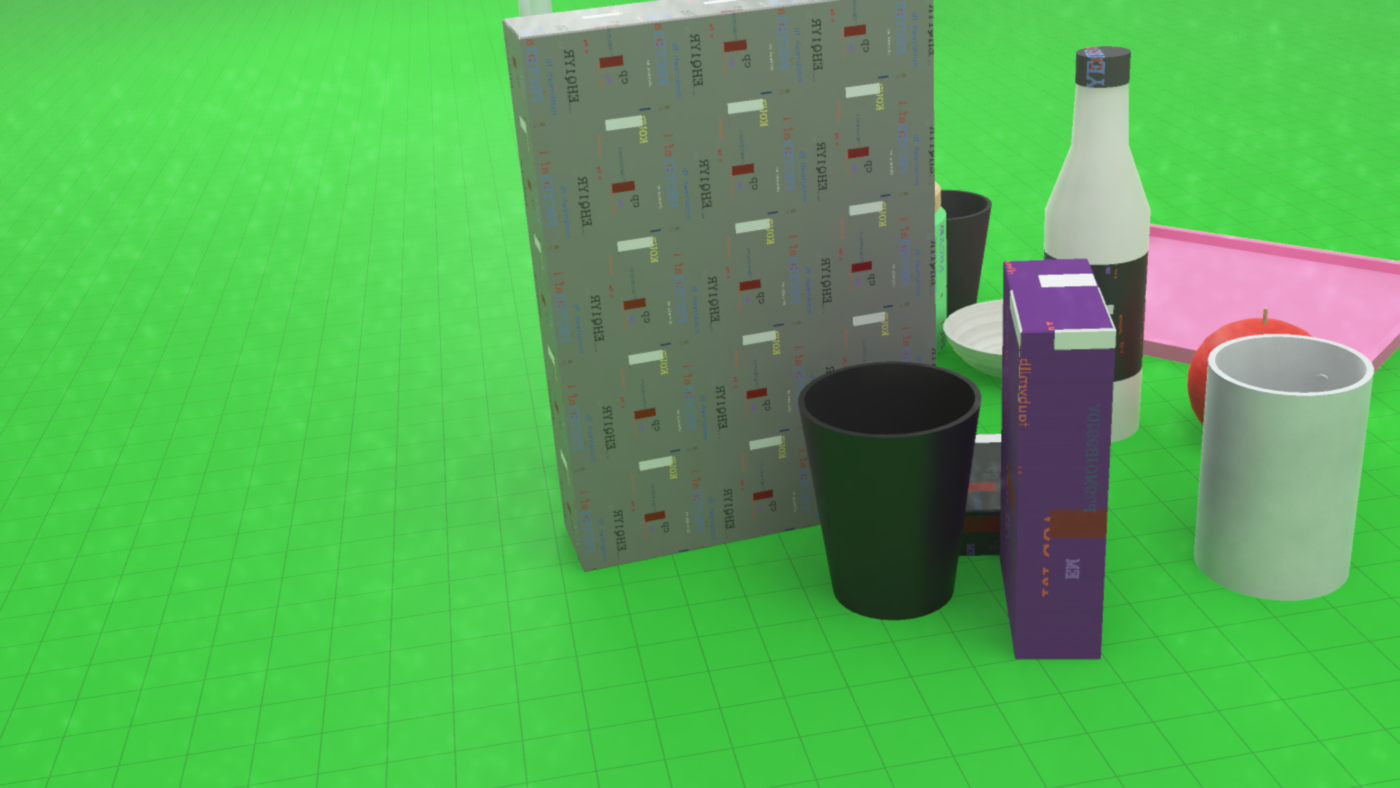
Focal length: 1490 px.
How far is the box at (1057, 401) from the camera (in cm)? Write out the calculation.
Real span ≈ 18.8 cm
Endpoints: (1055, 658), (1059, 259)
Span in the image = √((1059 - 1055)² + (658 - 259)²) = 399 px
Distance = focal length × real span / span in the image = 1490 × 18.8 / 399 = 70.2 cm
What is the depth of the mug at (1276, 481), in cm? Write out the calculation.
Real span ≈ 13.3 cm
Endpoints: (1263, 597), (1294, 335)
Span in the image = √((1294 - 1263)² + (597 - 335)²) = 264 px
Distance = focal length × real span / span in the image = 1490 × 13.3 / 264 = 75.1 cm
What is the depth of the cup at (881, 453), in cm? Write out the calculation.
Real span ≈ 13.0 cm
Endpoints: (859, 614), (895, 362)
Span in the image = √((895 - 859)² + (614 - 362)²) = 255 px
Distance = focal length × real span / span in the image = 1490 × 13.0 / 255 = 76.0 cm
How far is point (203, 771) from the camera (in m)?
0.68
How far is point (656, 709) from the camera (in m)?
0.69
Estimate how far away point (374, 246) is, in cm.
137.1
